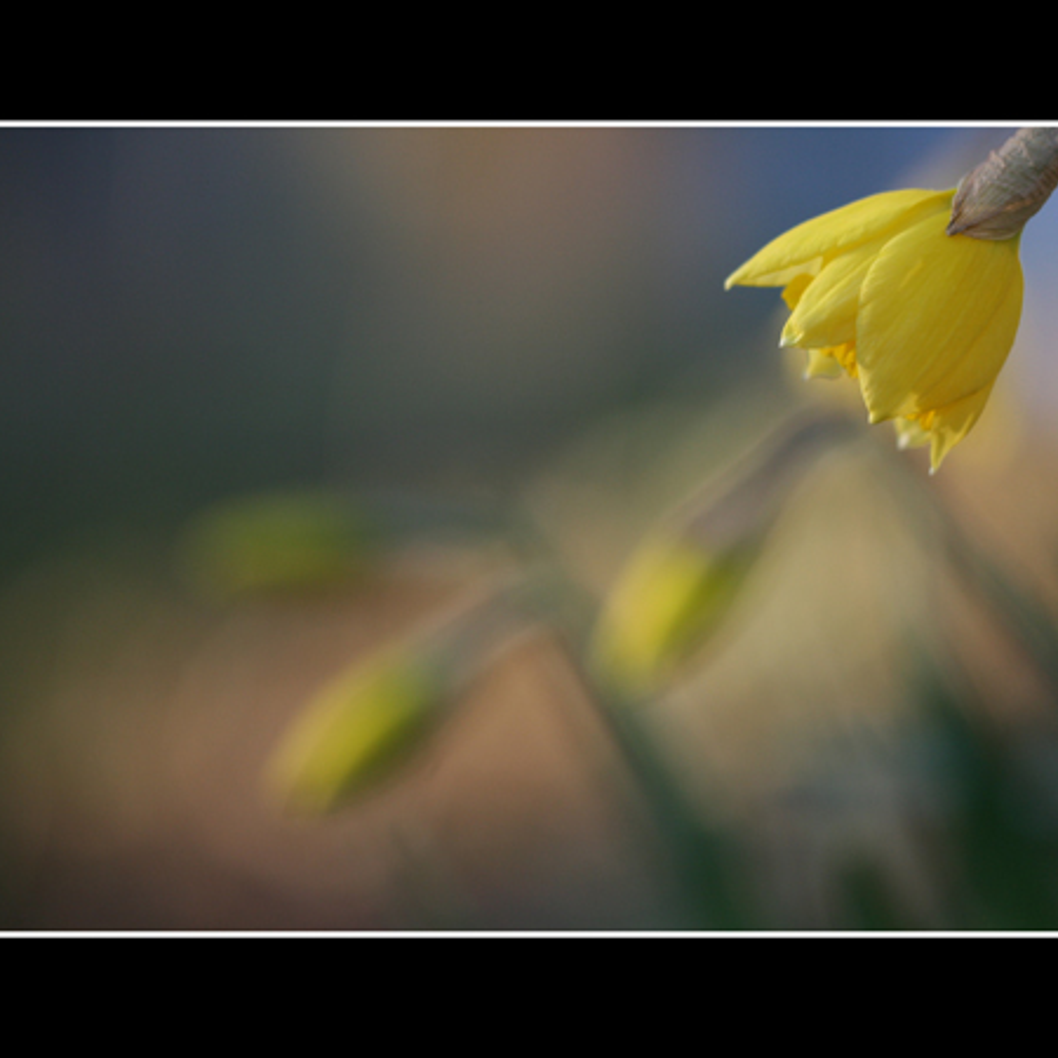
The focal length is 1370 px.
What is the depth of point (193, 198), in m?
0.23
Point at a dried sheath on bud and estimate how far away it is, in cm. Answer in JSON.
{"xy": [1012, 184], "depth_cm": 15.3}
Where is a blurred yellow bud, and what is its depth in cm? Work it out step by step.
Pixel: (391, 701)
Edges: (280, 795), (527, 584)
Size in pixels = sqrt((527 - 280)^2 + (795 - 584)^2) = 325 px
Actual size ≈ 5.2 cm
Distance = focal length * actual size / size in pixels = 1370 * 5.2 / 325 = 21.9 cm
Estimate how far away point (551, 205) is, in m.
0.24
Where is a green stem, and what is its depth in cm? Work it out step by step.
Pixel: (643, 758)
Edges: (520, 523), (732, 927)
Size in pixels = sqrt((732 - 520)^2 + (927 - 523)^2) = 456 px
Actual size ≈ 7.6 cm
Distance = focal length * actual size / size in pixels = 1370 * 7.6 / 456 = 22.8 cm
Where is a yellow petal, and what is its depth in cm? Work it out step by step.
Pixel: (831, 236)
Edges: (727, 283), (953, 191)
Size in pixels = sqrt((953 - 727)^2 + (283 - 191)^2) = 244 px
Actual size ≈ 2.8 cm
Distance = focal length * actual size / size in pixels = 1370 * 2.8 / 244 = 15.7 cm
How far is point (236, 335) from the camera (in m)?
0.25
